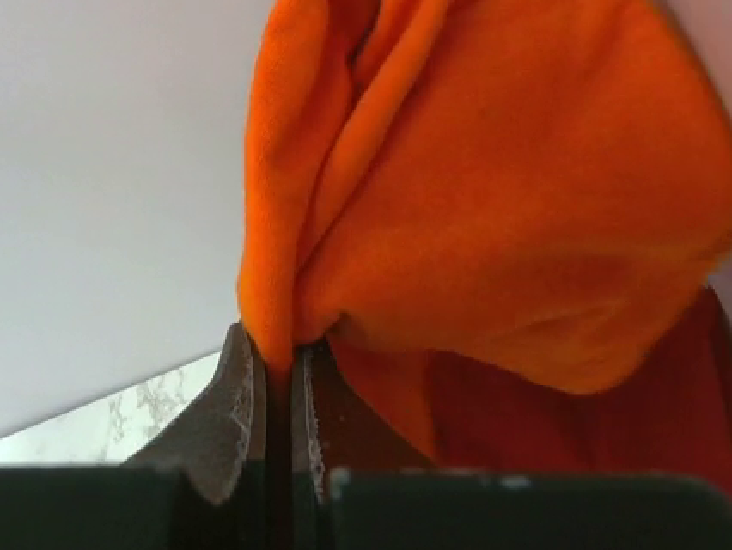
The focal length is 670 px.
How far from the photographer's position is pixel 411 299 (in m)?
0.135

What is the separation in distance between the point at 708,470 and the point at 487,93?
204mm

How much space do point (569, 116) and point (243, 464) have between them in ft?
0.363

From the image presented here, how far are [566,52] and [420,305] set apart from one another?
0.065 meters

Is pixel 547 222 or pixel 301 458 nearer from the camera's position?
pixel 301 458

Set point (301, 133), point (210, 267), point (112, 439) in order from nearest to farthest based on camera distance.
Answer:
point (301, 133)
point (210, 267)
point (112, 439)

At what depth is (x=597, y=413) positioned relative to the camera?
0.933 feet

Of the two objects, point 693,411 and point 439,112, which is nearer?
point 439,112

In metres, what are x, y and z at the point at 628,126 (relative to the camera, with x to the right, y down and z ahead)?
(0.058, -0.033, 0.154)

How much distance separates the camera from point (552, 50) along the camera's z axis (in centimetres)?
14.9

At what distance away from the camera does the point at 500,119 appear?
0.474ft

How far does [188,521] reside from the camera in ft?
0.131

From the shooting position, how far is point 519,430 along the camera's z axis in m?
0.277

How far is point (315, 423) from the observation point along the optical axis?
91 millimetres

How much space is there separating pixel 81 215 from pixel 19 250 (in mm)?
56

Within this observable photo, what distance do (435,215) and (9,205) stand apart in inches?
12.92

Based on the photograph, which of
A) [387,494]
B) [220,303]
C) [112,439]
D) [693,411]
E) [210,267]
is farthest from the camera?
[112,439]

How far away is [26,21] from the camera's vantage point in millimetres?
273

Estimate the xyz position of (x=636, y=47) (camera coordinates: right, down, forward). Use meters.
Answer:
(0.060, -0.051, 0.155)

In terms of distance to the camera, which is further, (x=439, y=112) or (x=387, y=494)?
(x=439, y=112)

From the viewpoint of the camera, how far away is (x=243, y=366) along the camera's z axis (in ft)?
0.377

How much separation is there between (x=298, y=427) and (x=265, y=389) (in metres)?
0.016

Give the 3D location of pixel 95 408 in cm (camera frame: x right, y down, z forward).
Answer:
(-26.7, 13.2, 64.4)
